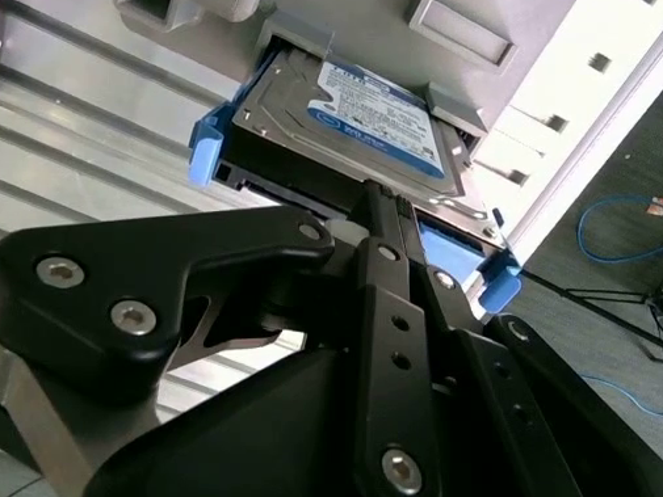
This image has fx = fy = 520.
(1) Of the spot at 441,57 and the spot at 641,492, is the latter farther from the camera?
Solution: No
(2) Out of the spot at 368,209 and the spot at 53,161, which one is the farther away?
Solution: The spot at 53,161
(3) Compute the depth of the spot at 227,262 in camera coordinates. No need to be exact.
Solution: 9 centimeters
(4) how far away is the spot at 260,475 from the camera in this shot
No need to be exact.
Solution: 6 centimeters
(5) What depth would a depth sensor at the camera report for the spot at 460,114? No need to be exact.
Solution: 28 centimeters
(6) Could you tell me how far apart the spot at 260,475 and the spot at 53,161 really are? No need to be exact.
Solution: 34 centimeters
